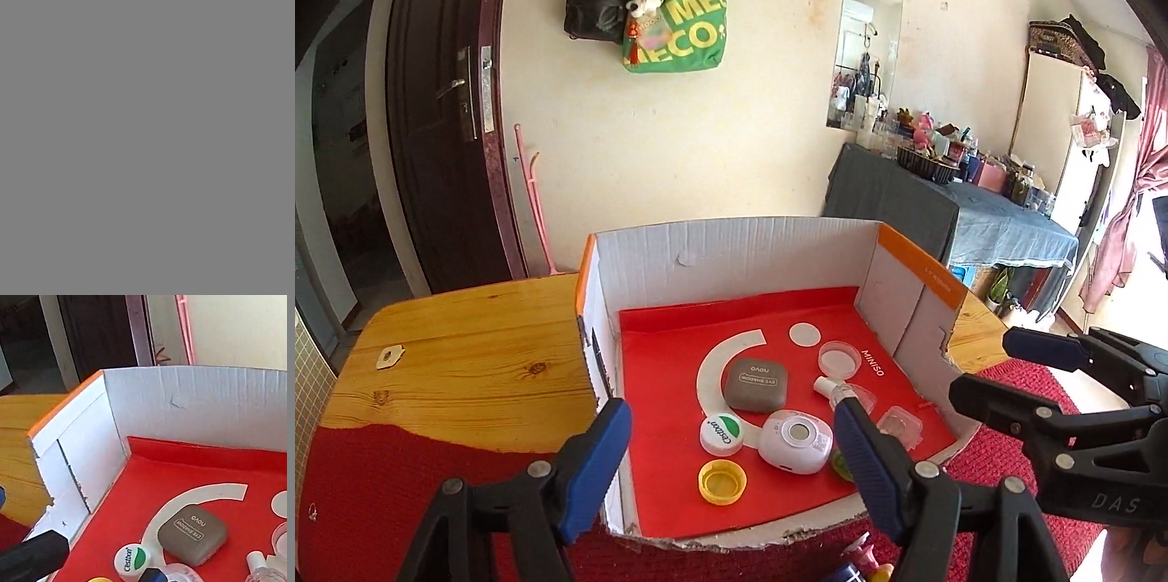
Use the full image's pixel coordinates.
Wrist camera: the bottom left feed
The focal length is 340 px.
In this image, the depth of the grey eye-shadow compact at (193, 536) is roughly 25.4 centimeters.
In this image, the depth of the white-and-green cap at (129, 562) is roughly 25.6 centimeters.
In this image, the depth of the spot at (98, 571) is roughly 27.1 centimeters.
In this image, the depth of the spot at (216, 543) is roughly 24.8 centimeters.
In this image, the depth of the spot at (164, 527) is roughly 27.2 centimeters.
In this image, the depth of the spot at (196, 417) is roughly 31.6 centimeters.
